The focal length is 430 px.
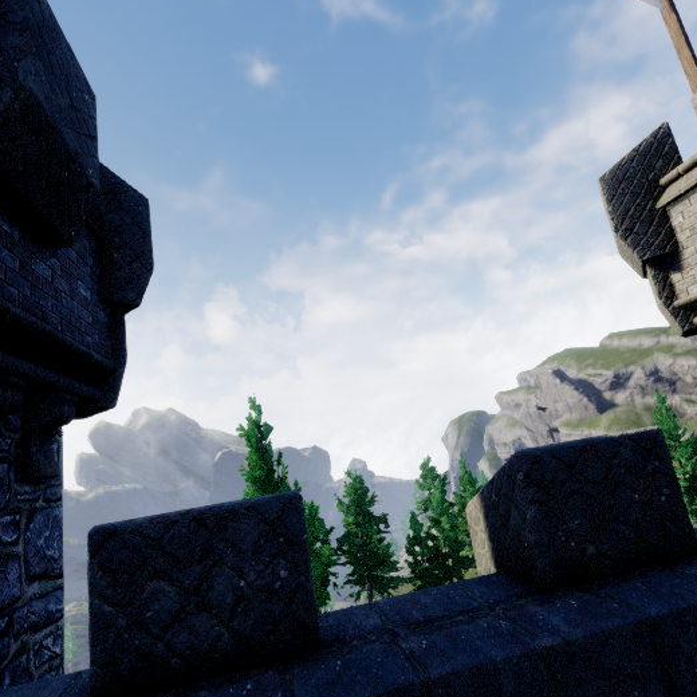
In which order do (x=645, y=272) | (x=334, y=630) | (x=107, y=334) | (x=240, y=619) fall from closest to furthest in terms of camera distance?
1. (x=240, y=619)
2. (x=334, y=630)
3. (x=107, y=334)
4. (x=645, y=272)

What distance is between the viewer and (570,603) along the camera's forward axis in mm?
2786

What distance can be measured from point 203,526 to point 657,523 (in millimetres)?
3378

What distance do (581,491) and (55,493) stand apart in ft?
17.5

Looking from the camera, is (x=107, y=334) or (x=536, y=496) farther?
(x=107, y=334)

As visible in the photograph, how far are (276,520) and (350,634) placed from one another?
0.92 metres

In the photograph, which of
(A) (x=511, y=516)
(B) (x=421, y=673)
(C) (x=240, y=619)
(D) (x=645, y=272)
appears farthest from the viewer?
(D) (x=645, y=272)

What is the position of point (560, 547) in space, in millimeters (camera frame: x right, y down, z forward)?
(1561, 1464, 3122)

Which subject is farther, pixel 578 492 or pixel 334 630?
pixel 578 492

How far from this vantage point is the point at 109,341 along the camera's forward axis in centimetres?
567

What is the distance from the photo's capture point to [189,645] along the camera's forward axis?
2.63 metres

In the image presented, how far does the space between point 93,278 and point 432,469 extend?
146ft

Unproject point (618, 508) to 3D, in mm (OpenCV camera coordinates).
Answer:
(2076, 1233, 3263)

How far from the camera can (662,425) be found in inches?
1405

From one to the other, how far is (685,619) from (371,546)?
35773mm

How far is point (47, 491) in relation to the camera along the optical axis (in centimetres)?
467

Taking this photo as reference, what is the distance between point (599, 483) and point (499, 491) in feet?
2.46

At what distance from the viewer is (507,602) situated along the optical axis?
9.78ft

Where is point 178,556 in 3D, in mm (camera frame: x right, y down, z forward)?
(-1082, 1335, 2744)

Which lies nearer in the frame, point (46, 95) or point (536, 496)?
point (536, 496)

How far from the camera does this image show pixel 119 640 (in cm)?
259

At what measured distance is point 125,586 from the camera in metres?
2.66

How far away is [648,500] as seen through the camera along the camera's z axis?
3316 mm
